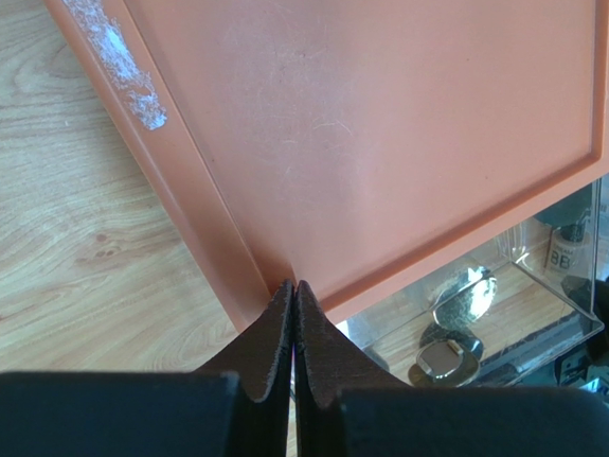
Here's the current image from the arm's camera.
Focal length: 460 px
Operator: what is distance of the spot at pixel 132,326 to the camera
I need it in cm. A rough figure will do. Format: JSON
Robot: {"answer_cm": 30}
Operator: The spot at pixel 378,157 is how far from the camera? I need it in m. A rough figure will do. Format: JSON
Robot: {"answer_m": 0.14}
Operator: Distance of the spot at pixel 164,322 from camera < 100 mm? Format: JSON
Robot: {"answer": false}
